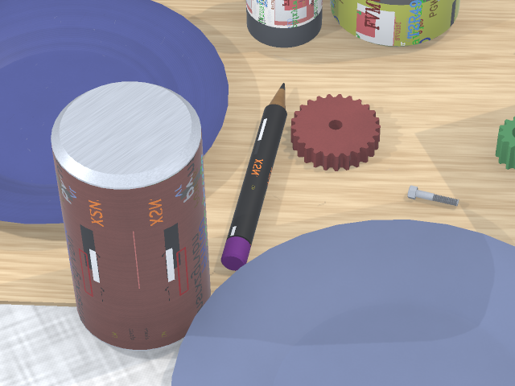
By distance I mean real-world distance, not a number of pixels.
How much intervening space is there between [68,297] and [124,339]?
0.159 ft

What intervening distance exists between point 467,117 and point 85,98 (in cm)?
25.1

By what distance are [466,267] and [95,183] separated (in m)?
0.205

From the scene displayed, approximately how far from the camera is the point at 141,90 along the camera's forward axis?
706 millimetres

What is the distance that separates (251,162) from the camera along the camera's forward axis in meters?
0.829

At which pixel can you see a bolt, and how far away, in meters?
(430,196), 0.819 meters

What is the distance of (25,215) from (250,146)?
0.429ft

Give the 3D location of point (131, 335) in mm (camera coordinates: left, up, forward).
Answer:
(59, -67, 746)

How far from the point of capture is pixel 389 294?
0.773m

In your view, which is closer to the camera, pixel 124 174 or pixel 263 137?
pixel 124 174

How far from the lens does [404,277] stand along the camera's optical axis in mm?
777

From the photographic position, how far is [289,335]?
757 mm

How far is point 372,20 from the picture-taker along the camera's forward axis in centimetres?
88.7

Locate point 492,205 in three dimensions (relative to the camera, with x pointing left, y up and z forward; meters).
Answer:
(-0.122, -0.006, 0.820)

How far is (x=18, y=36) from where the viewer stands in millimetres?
902

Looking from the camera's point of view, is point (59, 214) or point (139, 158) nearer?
point (139, 158)

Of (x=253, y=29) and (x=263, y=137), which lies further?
(x=253, y=29)

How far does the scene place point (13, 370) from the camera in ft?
2.480

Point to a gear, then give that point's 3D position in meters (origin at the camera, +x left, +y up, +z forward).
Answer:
[335, 132], at (-0.041, 0.032, 0.843)
